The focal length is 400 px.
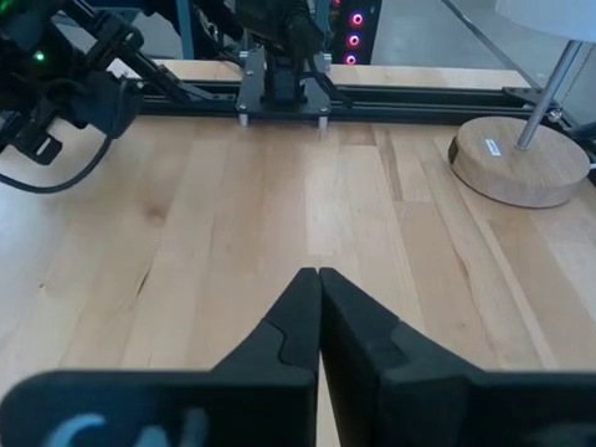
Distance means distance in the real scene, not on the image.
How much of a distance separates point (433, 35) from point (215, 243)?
344.1cm

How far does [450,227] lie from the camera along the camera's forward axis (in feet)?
1.418

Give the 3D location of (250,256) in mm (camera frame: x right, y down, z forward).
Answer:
(-46, 31, 378)

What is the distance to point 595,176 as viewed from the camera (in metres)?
0.509

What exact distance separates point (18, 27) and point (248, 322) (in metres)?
0.290

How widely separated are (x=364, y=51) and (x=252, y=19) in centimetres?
229.9

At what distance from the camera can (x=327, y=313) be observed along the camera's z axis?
8.4 centimetres

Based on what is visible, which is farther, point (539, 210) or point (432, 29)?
point (432, 29)

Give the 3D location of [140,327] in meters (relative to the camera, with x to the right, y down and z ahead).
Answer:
(-0.126, 0.083, 0.313)

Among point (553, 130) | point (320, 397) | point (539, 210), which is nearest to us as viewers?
point (320, 397)

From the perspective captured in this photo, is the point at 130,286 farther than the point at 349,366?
Yes

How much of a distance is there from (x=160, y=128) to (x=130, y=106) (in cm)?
13.8

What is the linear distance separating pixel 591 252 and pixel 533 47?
3402mm

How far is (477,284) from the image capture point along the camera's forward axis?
379 mm

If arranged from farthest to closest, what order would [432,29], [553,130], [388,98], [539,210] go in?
[432,29], [388,98], [553,130], [539,210]

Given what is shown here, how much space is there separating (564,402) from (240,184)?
0.433m

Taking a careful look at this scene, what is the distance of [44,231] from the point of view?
375 mm

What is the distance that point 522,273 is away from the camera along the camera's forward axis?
394 millimetres

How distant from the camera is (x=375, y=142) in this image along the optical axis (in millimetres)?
542

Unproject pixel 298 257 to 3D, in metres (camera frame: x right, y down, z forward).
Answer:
(-0.001, 0.033, 0.384)

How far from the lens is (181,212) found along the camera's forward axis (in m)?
0.412

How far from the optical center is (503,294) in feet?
1.224

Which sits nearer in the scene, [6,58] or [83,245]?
[6,58]
